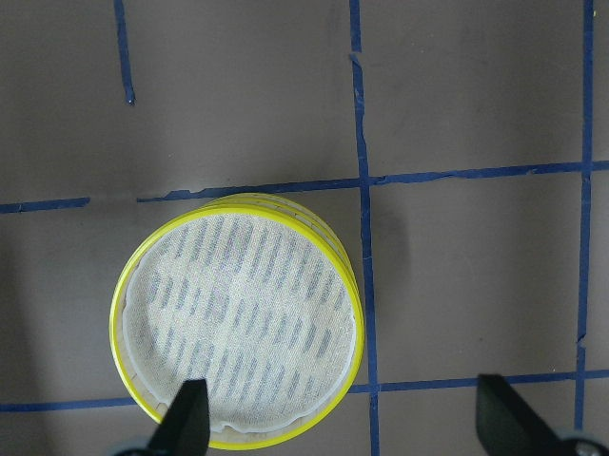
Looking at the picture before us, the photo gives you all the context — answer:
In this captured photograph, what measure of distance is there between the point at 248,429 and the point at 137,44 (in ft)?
1.31

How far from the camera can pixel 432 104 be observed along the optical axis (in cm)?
46.0

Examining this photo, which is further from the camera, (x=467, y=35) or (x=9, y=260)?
(x=9, y=260)

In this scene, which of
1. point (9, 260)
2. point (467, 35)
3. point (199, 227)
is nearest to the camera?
point (199, 227)

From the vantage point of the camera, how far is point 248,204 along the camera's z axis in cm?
37.4

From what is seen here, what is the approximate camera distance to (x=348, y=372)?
38.2 cm

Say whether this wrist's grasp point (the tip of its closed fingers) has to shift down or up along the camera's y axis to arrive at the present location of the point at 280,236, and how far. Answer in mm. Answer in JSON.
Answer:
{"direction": "up", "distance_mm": 52}

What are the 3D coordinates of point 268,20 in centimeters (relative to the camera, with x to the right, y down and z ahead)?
(-3.8, -21.4, 45.0)

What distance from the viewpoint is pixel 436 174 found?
0.47 m

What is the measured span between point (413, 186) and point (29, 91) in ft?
1.38

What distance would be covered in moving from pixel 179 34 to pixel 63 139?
0.549 feet

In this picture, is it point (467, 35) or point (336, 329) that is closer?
point (336, 329)

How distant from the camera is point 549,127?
1.512 feet

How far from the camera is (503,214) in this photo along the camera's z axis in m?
0.48

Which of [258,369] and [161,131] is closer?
[258,369]

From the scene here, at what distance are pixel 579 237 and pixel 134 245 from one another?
48.8 centimetres

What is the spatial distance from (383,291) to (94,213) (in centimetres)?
32.9

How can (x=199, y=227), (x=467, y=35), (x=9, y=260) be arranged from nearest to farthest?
(x=199, y=227)
(x=467, y=35)
(x=9, y=260)

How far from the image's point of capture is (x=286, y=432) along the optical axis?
398 mm

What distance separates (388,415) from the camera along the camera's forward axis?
516 mm

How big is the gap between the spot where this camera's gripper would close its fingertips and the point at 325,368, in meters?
0.26

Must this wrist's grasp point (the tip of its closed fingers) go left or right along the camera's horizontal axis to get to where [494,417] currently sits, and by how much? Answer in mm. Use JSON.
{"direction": "right", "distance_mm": 45}

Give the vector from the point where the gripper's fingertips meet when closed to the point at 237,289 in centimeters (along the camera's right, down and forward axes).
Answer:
(-7.5, -0.2, 24.7)

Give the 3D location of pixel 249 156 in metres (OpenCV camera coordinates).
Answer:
(-0.060, -0.078, 0.472)

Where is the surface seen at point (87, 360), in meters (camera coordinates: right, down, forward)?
(-0.254, 0.152, 0.512)

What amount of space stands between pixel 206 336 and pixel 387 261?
20.7cm

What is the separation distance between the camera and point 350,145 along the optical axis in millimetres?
468
